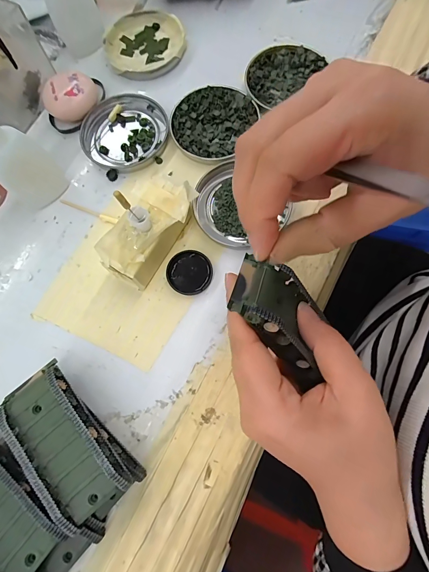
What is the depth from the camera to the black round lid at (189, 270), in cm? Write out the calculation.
Edge pixels: (165, 273), (213, 273)
Real span parallel to the image plane ≈ 3.8 cm
Apparent span = 213 - 165 = 48 px
Focal length ≈ 320 px
Depth = focal length · real span / apparent span = 320 · 3.8 / 48 = 25.3 cm
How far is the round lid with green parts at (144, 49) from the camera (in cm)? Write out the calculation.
Edge pixels: (103, 45), (186, 45)
Real span parallel to the image plane ≈ 8.4 cm
Apparent span = 186 - 103 = 83 px
Depth = focal length · real span / apparent span = 320 · 8.4 / 83 = 32.4 cm
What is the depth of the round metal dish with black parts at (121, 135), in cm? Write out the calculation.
Edge pixels: (79, 134), (168, 134)
Real span parallel to the image plane ≈ 8.2 cm
Apparent span = 168 - 79 = 89 px
Depth = focal length · real span / apparent span = 320 · 8.2 / 89 = 29.5 cm
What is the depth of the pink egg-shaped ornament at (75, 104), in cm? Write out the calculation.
Edge pixels: (41, 97), (105, 97)
Real span parallel to the image plane ≈ 5.9 cm
Apparent span = 105 - 41 = 64 px
Depth = focal length · real span / apparent span = 320 · 5.9 / 64 = 29.5 cm
